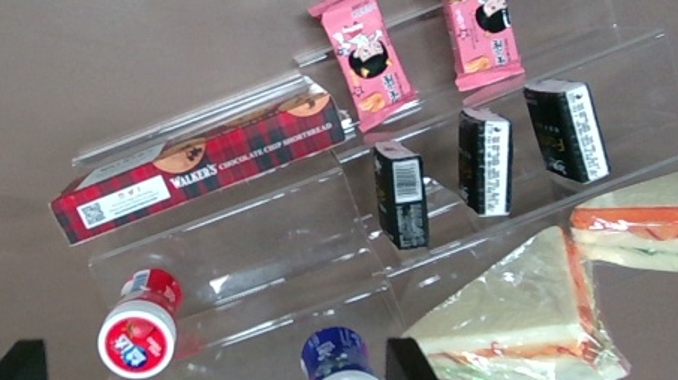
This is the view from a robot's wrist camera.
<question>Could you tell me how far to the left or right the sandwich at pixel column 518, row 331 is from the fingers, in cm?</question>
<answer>17.0 centimeters to the right</answer>
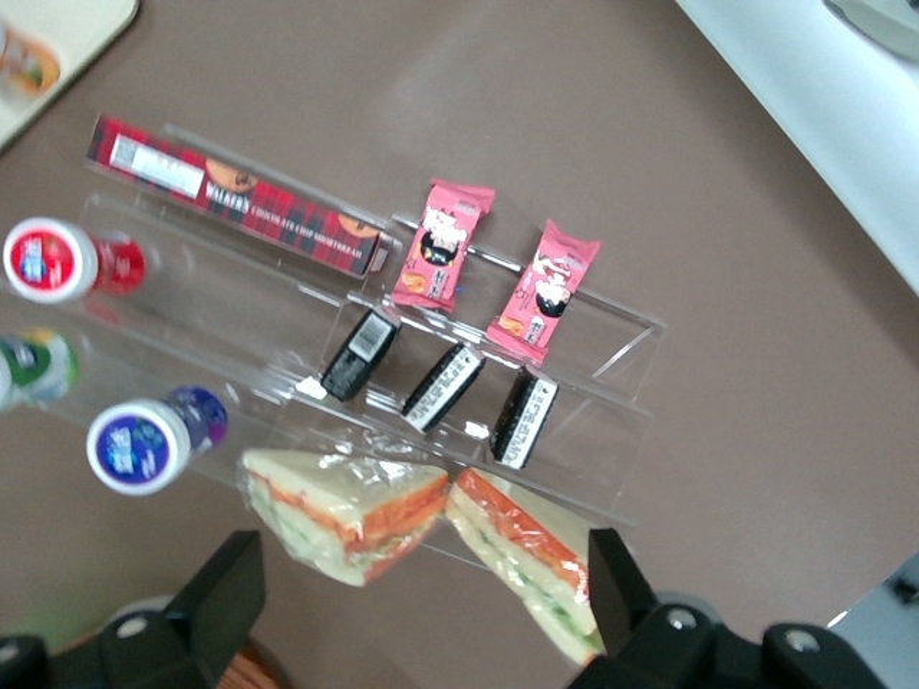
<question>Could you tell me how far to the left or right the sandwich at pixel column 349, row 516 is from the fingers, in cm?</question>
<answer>5.8 centimeters to the left</answer>
